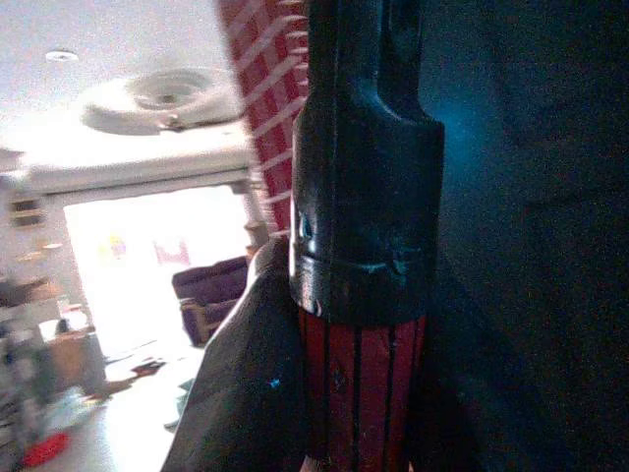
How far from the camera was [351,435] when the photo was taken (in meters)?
0.062

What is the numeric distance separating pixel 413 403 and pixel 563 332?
528 millimetres

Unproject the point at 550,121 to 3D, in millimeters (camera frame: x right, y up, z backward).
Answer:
(275, 134, -467)

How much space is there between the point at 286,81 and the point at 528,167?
0.302 meters

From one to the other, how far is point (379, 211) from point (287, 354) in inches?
1.06

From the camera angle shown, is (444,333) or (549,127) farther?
(549,127)

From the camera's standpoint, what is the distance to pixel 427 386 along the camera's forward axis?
0.192ft

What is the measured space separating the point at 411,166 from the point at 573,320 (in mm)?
539

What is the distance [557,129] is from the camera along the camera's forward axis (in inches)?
18.39

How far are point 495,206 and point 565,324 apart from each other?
0.554 ft

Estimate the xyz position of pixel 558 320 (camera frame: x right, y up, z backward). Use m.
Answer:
(0.298, -0.104, -0.491)

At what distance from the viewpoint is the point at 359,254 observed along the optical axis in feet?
0.187

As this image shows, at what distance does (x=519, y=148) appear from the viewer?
477mm

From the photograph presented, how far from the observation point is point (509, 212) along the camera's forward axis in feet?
1.597

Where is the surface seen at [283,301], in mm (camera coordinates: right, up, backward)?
(-5, -11, -67)

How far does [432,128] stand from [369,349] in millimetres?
34

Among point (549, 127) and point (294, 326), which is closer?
point (294, 326)

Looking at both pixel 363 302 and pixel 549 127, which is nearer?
pixel 363 302

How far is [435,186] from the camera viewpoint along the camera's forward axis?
0.061m

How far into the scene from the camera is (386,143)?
0.054 m

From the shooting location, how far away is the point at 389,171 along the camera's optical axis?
54 millimetres
